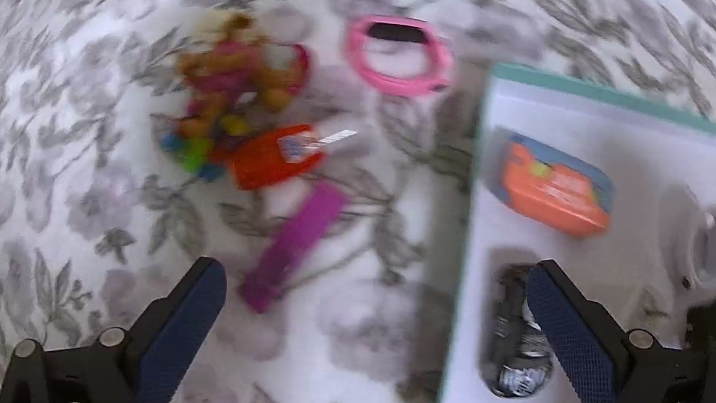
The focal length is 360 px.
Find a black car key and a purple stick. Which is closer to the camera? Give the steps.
Black car key: at (514, 334), depth ≈ 14.6 cm
Purple stick: at (297, 255), depth ≈ 17.8 cm
Depths: 14.6 < 17.8
Answer: black car key
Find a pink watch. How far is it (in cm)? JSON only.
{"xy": [400, 55], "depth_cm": 22.5}
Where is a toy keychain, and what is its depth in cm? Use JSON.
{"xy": [232, 81], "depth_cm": 16.9}
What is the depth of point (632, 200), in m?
0.188
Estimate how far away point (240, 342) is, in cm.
17.0
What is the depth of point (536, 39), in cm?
22.6
